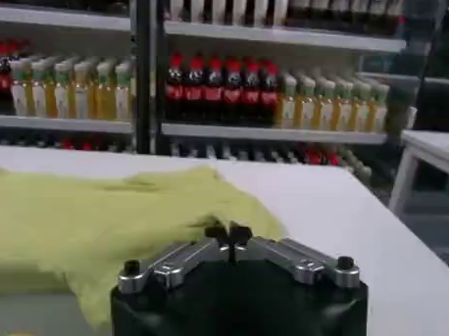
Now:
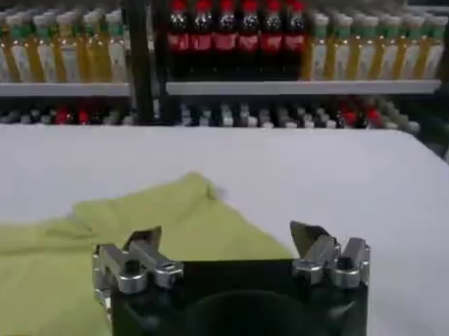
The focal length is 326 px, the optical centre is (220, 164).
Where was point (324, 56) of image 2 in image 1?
[293, 110]
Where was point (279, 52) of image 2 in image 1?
[257, 104]
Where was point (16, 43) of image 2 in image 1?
[36, 84]
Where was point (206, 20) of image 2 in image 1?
[198, 75]
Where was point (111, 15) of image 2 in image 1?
[119, 67]
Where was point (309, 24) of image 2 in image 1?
[281, 84]
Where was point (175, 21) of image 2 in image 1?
[173, 74]
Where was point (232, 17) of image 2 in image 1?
[219, 74]
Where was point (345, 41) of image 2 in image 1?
[310, 99]
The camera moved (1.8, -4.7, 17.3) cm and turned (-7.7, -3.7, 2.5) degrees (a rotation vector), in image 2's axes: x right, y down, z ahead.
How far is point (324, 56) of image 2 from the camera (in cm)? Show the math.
Same point in image 1: (293, 110)
Lens distortion: small
Without the rotation = (293, 110) rotated by (7.7, 3.7, -2.5) degrees = (315, 59)
Disparity in x = 315 - 324 = -9 px, too small to triangulate
Estimated depth ≈ 100.2 cm
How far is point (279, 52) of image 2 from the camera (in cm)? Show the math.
Same point in image 1: (257, 104)
Lens distortion: small
Without the rotation = (257, 104) rotated by (7.7, 3.7, -2.5) degrees = (276, 54)
Disparity in x = 276 - 279 = -3 px, too small to triangulate
Estimated depth ≈ 100.4 cm
